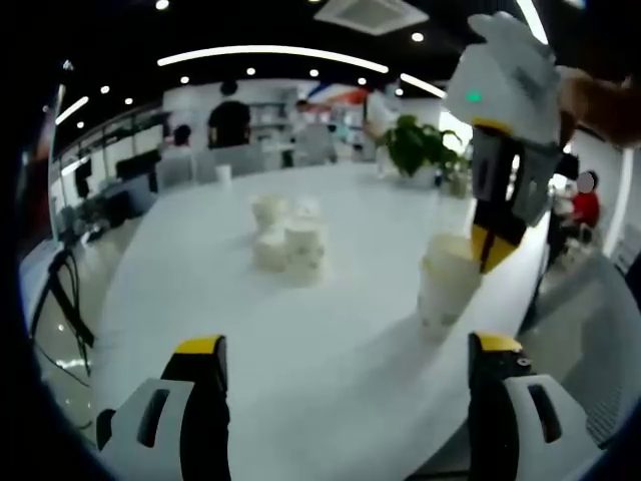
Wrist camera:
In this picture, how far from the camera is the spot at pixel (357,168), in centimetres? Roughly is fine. 116 centimetres
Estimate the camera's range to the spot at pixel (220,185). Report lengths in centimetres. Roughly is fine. 85 centimetres
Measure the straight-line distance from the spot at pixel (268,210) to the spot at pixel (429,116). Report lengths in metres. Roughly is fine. 6.02 metres
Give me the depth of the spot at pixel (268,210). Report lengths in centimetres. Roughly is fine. 37 centimetres
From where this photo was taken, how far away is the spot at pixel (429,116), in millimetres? 4659 millimetres
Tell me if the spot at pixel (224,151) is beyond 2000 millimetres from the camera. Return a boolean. false
